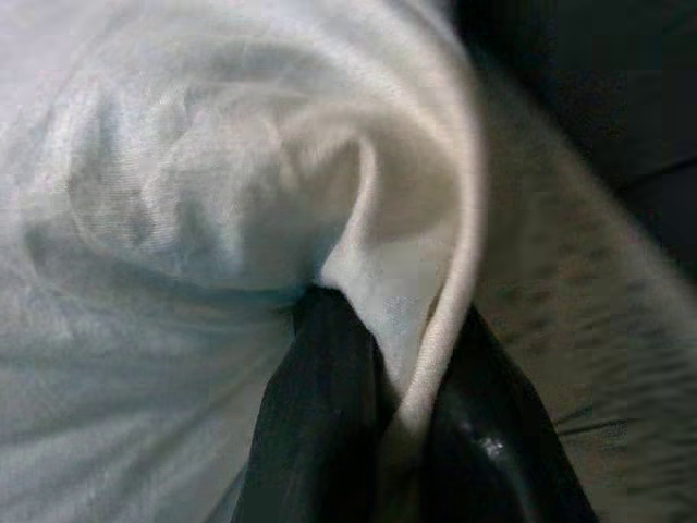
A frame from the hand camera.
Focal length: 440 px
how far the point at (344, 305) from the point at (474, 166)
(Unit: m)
0.029 meters

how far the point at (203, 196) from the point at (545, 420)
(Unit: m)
0.058 meters

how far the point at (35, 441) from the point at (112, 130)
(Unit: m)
0.060 meters

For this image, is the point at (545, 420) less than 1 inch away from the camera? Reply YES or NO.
NO

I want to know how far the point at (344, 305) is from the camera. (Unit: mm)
68 millimeters

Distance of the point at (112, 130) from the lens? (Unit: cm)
7.1 centimeters

